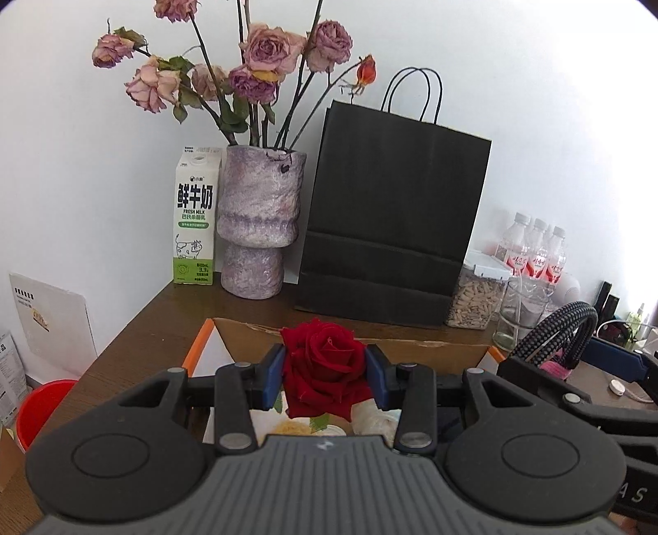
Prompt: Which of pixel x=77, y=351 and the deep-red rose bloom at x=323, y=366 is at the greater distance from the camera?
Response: pixel x=77, y=351

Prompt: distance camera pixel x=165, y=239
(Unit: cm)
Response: 58.1 cm

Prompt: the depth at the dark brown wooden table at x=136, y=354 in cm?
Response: 31.9 cm

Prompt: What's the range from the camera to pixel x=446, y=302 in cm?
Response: 49.4 cm

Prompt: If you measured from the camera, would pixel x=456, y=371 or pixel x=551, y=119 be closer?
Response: pixel x=456, y=371

